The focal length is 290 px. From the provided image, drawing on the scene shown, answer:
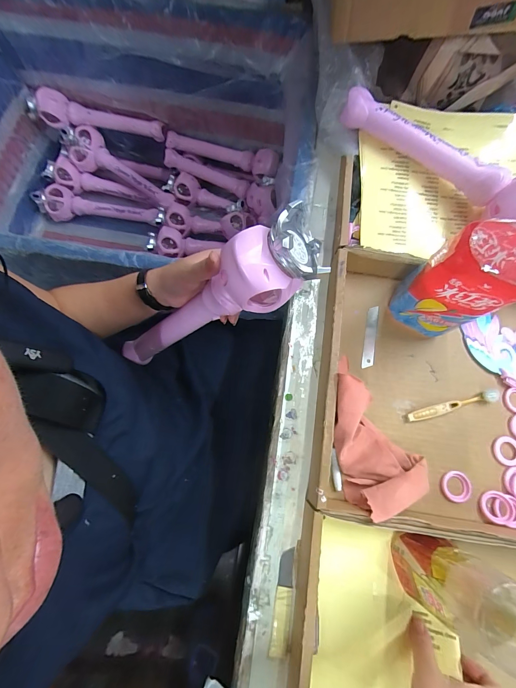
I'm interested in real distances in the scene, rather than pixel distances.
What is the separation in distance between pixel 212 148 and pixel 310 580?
0.979 meters

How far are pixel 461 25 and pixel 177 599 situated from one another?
0.868 meters

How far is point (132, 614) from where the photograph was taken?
92.8cm

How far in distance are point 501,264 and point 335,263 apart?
0.642 ft

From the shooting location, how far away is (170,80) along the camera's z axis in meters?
0.673

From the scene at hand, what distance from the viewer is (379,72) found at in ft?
1.610

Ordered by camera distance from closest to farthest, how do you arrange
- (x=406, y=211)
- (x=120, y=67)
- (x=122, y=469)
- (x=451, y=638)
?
(x=122, y=469), (x=451, y=638), (x=406, y=211), (x=120, y=67)

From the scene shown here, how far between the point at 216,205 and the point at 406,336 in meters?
0.692

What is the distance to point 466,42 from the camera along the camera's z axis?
40.6 centimetres

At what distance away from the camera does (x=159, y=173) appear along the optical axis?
908 millimetres

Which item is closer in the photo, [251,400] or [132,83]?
[251,400]

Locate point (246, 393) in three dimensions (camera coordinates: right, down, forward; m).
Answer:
(-0.021, 0.092, 0.546)

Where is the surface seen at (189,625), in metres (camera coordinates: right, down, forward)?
(-0.214, 0.881, 0.919)

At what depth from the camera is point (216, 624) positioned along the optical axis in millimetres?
906

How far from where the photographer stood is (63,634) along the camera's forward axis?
0.185 m

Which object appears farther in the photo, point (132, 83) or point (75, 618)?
point (132, 83)

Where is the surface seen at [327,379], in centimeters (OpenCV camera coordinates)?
(8.8, 4.5, 37.2)

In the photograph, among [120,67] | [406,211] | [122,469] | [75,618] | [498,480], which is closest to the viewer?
[75,618]

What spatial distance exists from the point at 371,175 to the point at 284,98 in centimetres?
39.7

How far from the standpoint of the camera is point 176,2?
0.562 meters

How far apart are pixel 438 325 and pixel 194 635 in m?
1.136

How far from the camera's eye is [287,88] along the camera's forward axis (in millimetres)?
650
